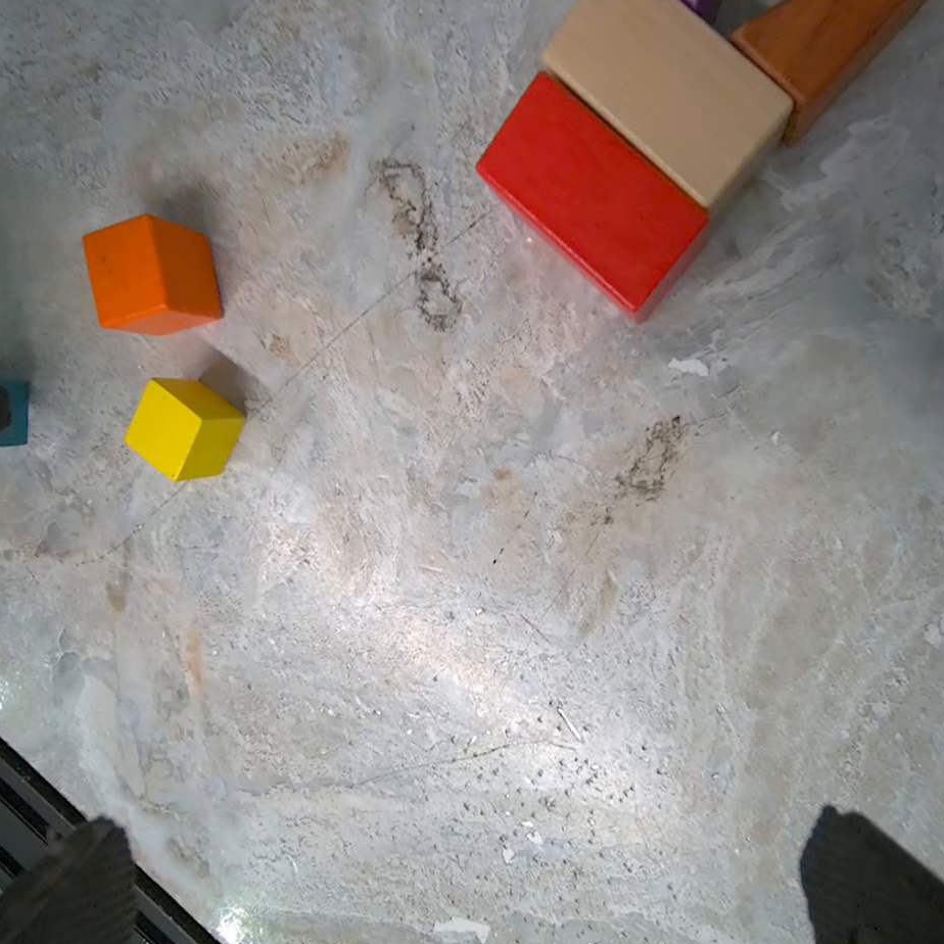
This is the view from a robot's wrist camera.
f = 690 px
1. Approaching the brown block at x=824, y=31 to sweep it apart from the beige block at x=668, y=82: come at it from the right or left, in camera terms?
left
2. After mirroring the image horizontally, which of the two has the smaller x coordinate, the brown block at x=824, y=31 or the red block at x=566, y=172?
the brown block
